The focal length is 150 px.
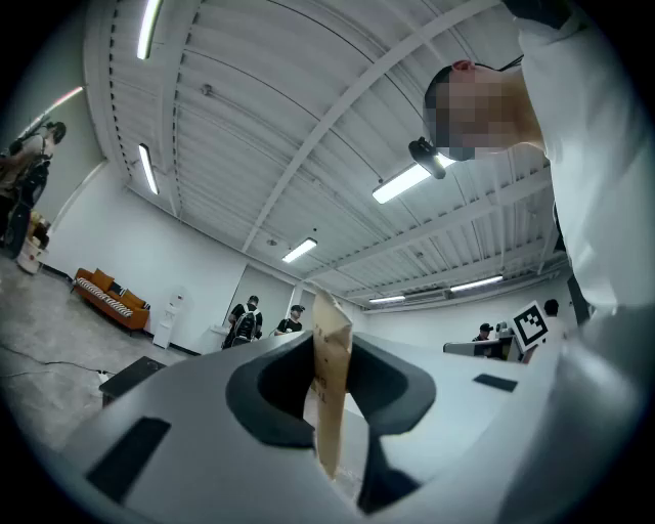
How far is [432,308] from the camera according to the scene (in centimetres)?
412.5

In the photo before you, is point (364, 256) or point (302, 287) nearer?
point (364, 256)

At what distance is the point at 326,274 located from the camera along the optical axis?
428.8 cm

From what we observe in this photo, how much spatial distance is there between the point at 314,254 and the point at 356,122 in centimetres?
266.1

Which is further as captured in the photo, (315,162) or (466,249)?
(466,249)

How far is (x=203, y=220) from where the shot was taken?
3.04m

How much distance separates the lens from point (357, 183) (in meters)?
1.78

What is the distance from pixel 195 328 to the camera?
2598mm

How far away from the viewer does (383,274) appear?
12.242 feet

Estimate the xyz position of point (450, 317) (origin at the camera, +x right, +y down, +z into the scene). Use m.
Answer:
(3.550, 1.677, 3.621)

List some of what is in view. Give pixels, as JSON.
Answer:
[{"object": "packet", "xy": [331, 357]}]

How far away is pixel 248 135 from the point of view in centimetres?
137.9

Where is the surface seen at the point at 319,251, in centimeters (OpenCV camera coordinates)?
(-17.3, -18.7, 331.9)

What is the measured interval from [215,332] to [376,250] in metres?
3.86

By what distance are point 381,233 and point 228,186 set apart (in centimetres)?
261.9

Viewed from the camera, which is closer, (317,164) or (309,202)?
(317,164)

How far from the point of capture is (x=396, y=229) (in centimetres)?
233.9

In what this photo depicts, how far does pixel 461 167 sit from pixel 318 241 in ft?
8.19
